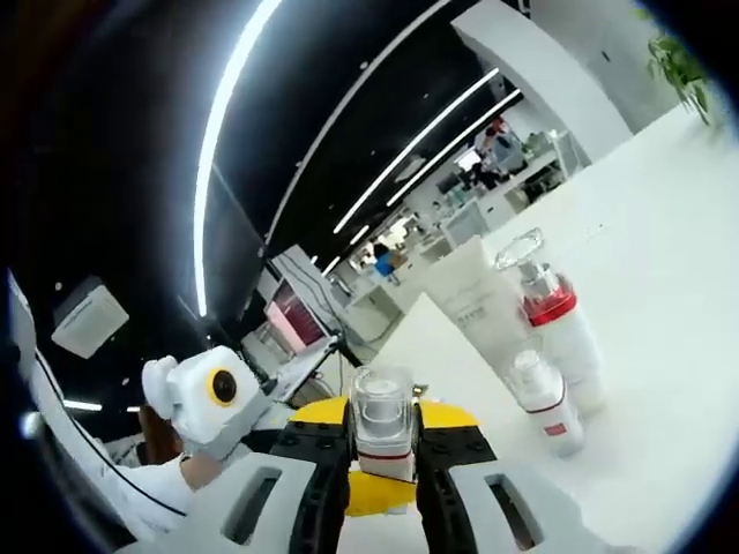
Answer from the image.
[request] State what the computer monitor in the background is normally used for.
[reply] Displaying a computer's output.
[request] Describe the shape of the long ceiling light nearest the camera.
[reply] It is a long, thin strip that looks curved through the lens.
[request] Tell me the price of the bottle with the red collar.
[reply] Can't tell from the photo.
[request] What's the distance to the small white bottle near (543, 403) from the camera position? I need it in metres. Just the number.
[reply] 0.12
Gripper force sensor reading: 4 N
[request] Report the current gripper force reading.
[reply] 4 N
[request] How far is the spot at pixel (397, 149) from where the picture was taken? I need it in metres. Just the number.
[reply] 4.24
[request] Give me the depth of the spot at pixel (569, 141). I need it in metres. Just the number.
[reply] 1.23
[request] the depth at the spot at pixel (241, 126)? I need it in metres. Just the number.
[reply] 1.62
